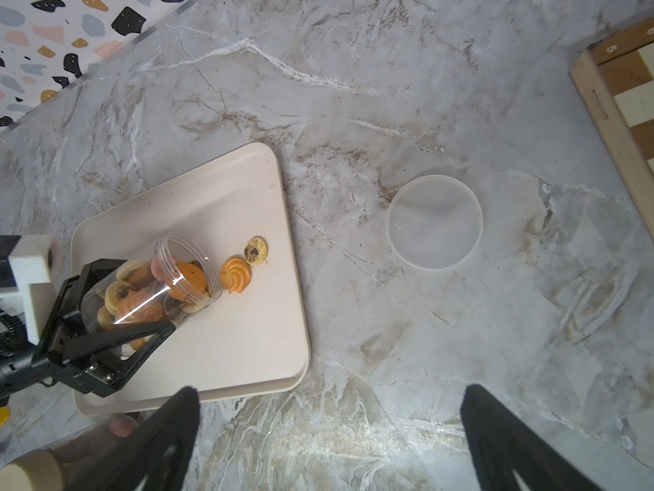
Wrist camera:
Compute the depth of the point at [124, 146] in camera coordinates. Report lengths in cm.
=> Estimated at 44.5 cm.
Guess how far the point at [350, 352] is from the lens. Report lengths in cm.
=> 28.0 cm, roughly.
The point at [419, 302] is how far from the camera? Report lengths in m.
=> That's 0.261 m.
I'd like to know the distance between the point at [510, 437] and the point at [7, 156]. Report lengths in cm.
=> Somewhere around 90.0 cm.
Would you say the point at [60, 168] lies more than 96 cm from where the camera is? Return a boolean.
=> false
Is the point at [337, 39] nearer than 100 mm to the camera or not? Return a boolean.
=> false
